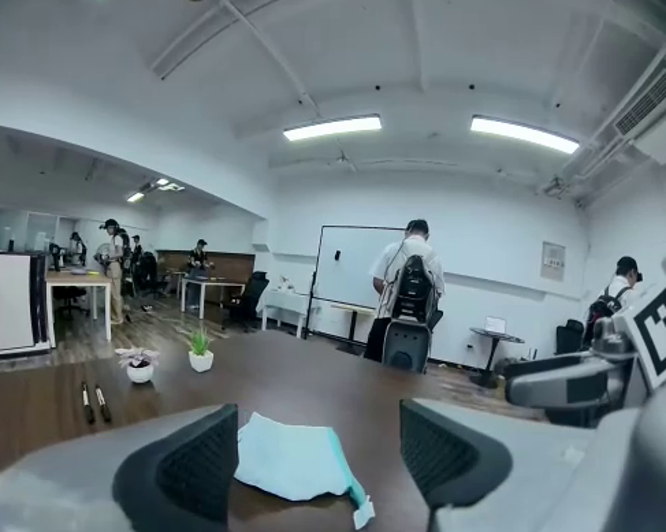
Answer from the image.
<question>Given 6.5 feet, is the spot at x=235, y=182 nearer the camera than that?</question>
<answer>no</answer>
<question>Please estimate how far the spot at x=235, y=182 lies from the spot at x=214, y=224.</question>
<answer>approximately 5.8 feet</answer>
<question>What depth does the camera see the spot at x=264, y=294 at?</question>
<answer>approximately 10.9 feet</answer>
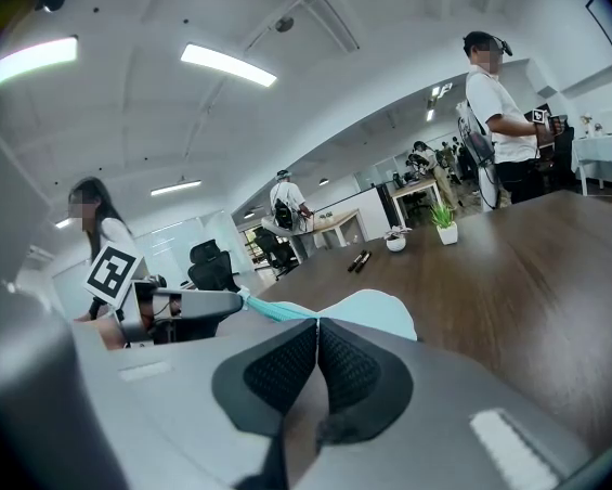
<question>Given 4.3 feet, is the spot at x=330, y=236 nearer the camera than that?</question>
<answer>no</answer>
<question>Please estimate how far the spot at x=300, y=93 lies from the spot at x=386, y=177.</question>
<answer>approximately 10.1 feet</answer>
<question>What depth does the camera see the spot at x=386, y=177 at?</question>
<answer>approximately 13.4 feet</answer>
